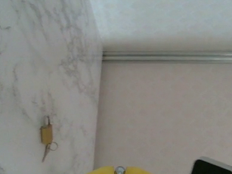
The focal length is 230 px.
Could you tell me how far apart pixel (x=169, y=106) and the brass padlock at (x=46, y=135) really are? Report lengths in cm. Digits only.
56.1

Camera distance of the brass padlock at (x=46, y=135)? Report lengths in cm. Digits only.
34.1

Compute the depth of pixel (x=124, y=15) in camera coordinates. Report lengths in cm. Digits only.
70.8

Check whether the distance from the camera to pixel (x=169, y=106) exceeds 39 cm.
yes

Pixel (x=12, y=87) is it farther from camera than pixel (x=167, y=37)?
no

depth from camera for pixel (x=45, y=30)
Report lengths in cm. Digits only.
35.6

